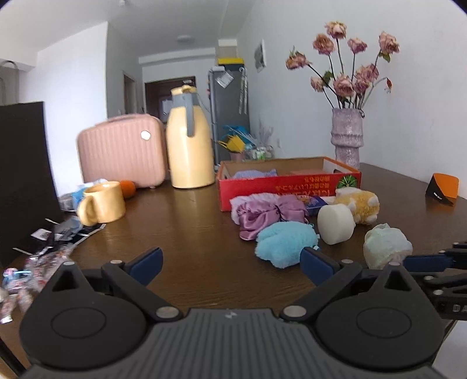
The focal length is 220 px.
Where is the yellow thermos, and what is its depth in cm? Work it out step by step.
Location: (190, 154)
Opposite edges: (166, 139), (210, 134)
Span in the image = √((210 - 166)² + (139 - 134)²) = 44 px
True span ≈ 13.6 cm
Distance from the camera = focal length × true span / span in the image = 220 × 13.6 / 44 = 68.0 cm
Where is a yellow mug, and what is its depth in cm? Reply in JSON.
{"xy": [102, 204], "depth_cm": 42.6}
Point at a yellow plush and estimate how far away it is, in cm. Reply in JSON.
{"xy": [360, 204], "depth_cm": 33.1}
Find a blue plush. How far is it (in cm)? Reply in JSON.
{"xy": [286, 243], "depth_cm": 26.9}
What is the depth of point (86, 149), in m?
0.588
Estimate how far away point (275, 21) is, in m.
1.568
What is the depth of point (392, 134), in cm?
70.6
